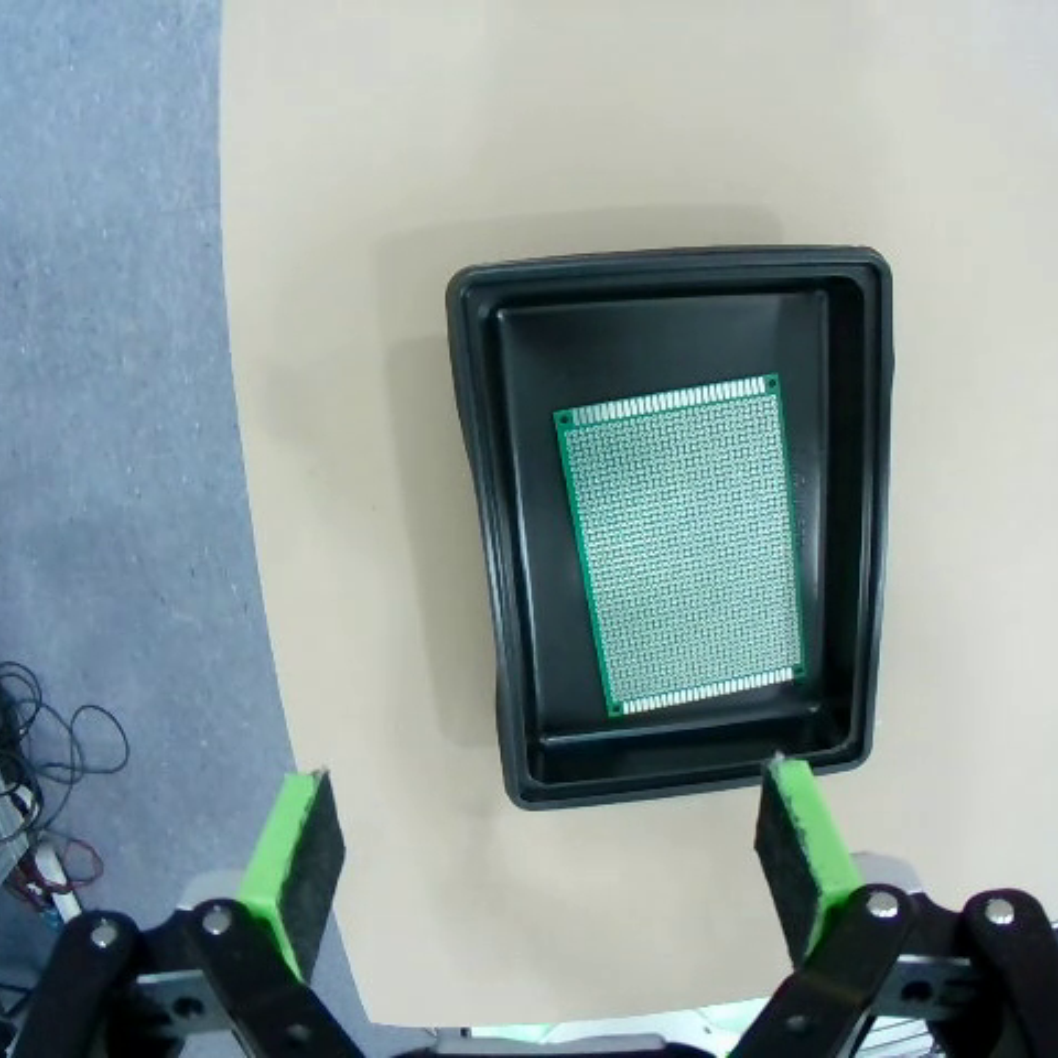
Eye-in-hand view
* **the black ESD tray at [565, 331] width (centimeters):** 13.2
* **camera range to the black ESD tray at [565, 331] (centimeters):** 25.7
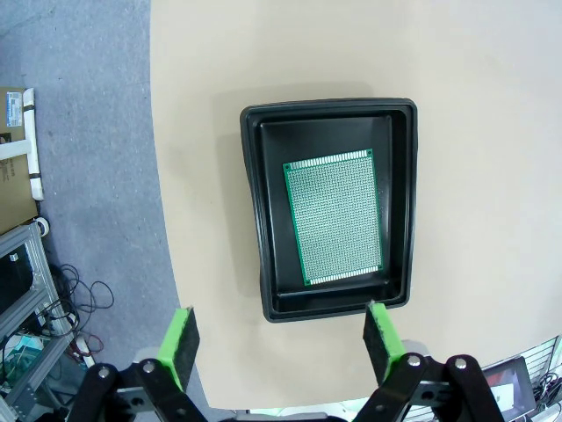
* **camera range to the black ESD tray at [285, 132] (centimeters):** 25.7
